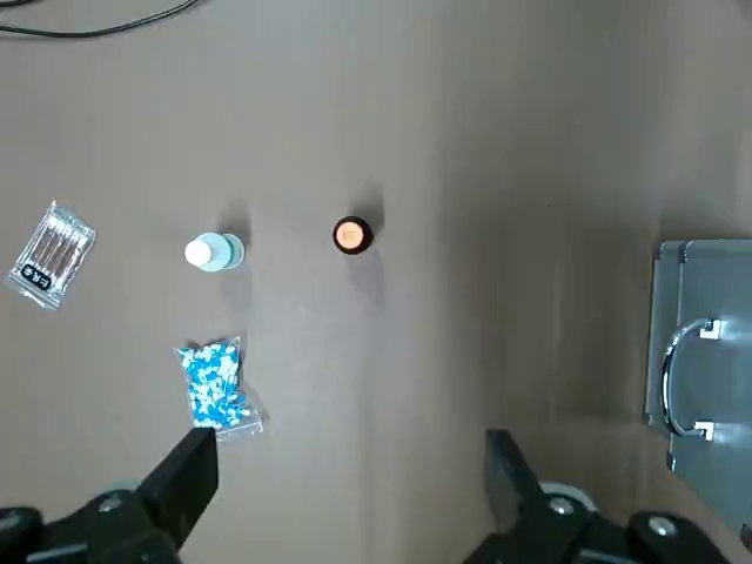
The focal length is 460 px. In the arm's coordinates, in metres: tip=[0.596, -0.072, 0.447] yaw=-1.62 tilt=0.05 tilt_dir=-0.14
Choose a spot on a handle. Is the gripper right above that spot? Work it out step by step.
Handle: pixel (703, 328)
Where the gripper would land: (375, 301)
Offset right in the image ≈ 0.307 m
Offset up in the image ≈ -0.006 m
Image right, in the arm's axes = (cos(yaw), sin(yaw)) = (cos(-1.62), sin(-1.62)) = (-0.049, -0.999)
Image up, in the arm's axes = (-sin(yaw), cos(yaw)) = (0.999, -0.049)
Move = offset right * image right + offset up * image up = 0.307 * (-0.049, -0.999) + (-0.006) * (0.999, -0.049) = (-0.021, -0.306) m
Goal = tip + move = (0.596, -0.072) + (-0.021, -0.306) = (0.575, -0.378) m
Distance to move = sqrt((-0.021)^2 + (-0.306)^2) = 0.307 m
Lined up (within 0.02 m)? 0.307 >= 0.02, so no
